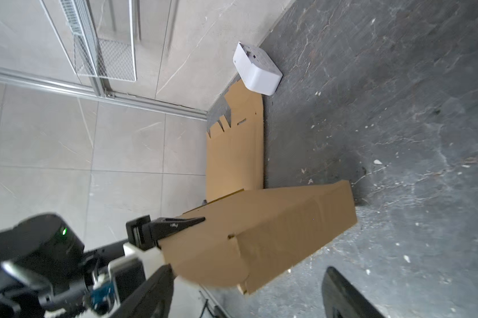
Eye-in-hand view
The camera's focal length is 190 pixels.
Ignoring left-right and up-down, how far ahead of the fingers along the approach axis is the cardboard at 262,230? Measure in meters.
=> Only counting the approach direction, the cardboard at 262,230 is forward of the fingertip plane by 0.064 m.
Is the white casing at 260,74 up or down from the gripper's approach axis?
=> In the gripper's own frame, pointing straight at the white casing at 260,74 requires the gripper to move up.
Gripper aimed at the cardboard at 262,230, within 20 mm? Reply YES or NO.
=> NO
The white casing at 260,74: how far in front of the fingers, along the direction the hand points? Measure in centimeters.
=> The axial distance from the jaws to the white casing at 260,74 is 35.7 cm.
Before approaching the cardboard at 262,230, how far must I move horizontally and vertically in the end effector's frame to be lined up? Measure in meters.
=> To center the cardboard at 262,230 on the tool axis, the gripper moves 0.015 m to the right and 0.035 m down.
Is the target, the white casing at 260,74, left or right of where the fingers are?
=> With the gripper as reference, the white casing at 260,74 sits to the right.
